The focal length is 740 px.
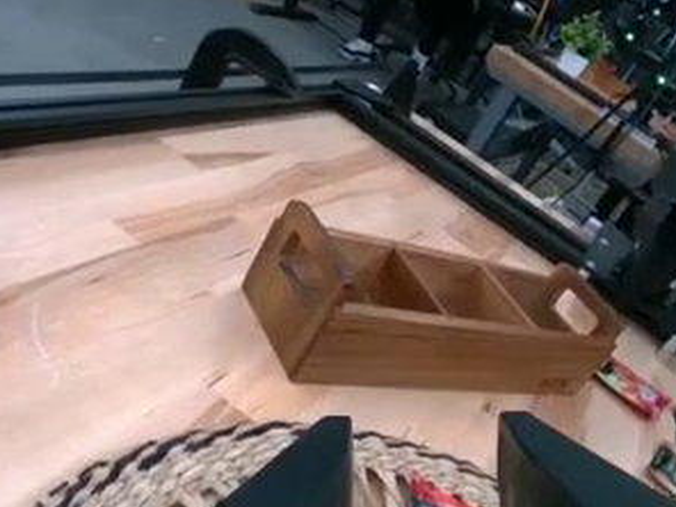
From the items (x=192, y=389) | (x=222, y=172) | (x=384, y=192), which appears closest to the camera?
(x=192, y=389)

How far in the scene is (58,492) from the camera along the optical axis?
0.251 meters

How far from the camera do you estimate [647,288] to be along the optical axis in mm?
638

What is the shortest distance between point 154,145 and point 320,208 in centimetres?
12.9

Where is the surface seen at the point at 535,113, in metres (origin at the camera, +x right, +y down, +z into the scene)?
(0.575, -0.404, 2.172)

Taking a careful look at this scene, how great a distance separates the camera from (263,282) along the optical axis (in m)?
0.406

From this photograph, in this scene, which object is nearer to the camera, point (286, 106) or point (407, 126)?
point (286, 106)

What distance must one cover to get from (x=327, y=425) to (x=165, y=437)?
21.4 centimetres

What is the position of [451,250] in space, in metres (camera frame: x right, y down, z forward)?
(0.097, -0.002, 0.631)

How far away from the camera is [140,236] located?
417 millimetres

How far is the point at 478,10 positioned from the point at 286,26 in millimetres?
1334

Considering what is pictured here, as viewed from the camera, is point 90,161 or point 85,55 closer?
point 90,161

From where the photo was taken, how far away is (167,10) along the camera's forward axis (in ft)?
12.735

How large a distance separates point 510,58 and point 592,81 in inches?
10.36

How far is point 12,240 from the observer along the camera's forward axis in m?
0.359

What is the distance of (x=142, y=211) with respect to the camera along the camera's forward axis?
0.439 metres

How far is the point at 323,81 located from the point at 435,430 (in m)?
0.488

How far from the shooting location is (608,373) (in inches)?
22.22

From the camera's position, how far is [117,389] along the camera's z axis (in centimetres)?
30.9

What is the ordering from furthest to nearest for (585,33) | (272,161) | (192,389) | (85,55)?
(85,55)
(585,33)
(272,161)
(192,389)

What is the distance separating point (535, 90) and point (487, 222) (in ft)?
4.481

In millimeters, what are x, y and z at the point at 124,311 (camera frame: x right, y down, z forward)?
(-101, 28, 354)

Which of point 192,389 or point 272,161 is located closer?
point 192,389
